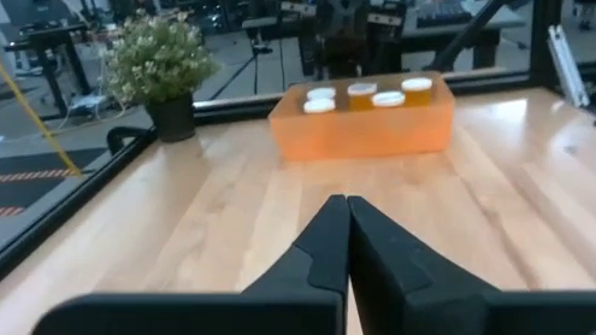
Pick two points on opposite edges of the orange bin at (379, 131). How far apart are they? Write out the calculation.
Actual size ≈ 23.9 cm
Opposite edges: (272, 125), (453, 109)
Apparent size = √((453 - 272)² + (125 - 109)²) = 182 px
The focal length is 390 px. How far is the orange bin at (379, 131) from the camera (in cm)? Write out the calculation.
Distance from the camera = focal length × actual size / apparent size = 390 × 23.9 / 182 = 51.2 cm
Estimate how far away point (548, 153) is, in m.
0.479
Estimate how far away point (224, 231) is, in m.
0.419
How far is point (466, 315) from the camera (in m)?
0.040
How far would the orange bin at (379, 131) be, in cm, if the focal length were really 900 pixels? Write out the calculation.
Distance from the camera = focal length × actual size / apparent size = 900 × 23.9 / 182 = 118.2 cm
